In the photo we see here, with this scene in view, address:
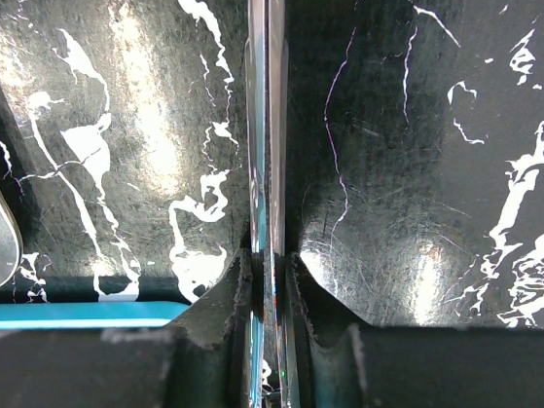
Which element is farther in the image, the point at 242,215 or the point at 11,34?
the point at 242,215

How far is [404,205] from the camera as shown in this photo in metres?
0.13

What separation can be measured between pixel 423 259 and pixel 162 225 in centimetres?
10.2

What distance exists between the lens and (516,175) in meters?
0.13

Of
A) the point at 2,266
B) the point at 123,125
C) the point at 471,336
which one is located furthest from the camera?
the point at 2,266

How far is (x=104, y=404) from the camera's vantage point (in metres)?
0.03

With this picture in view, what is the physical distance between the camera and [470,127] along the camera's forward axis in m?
0.12

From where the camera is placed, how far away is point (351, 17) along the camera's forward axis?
101mm

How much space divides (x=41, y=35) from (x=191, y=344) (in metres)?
0.11

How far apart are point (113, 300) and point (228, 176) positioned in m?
0.09

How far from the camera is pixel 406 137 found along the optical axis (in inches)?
4.71

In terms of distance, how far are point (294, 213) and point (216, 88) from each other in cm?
5.1

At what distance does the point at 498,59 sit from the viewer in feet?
0.35

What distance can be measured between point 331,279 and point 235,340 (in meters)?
0.10

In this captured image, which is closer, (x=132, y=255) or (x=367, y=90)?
(x=367, y=90)

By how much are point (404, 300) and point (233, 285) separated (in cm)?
9.0

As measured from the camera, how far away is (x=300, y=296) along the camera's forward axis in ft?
0.32

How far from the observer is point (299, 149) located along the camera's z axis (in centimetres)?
12.4

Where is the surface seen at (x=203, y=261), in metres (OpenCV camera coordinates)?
(-0.027, 0.023, 0.153)

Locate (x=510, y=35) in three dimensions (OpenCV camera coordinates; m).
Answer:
(0.064, -0.045, 0.102)

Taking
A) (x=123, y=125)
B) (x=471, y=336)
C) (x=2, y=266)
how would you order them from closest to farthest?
(x=471, y=336), (x=123, y=125), (x=2, y=266)

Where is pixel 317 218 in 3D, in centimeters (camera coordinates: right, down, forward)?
(1.7, 0.5, 13.9)

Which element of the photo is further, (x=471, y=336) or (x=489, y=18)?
(x=489, y=18)
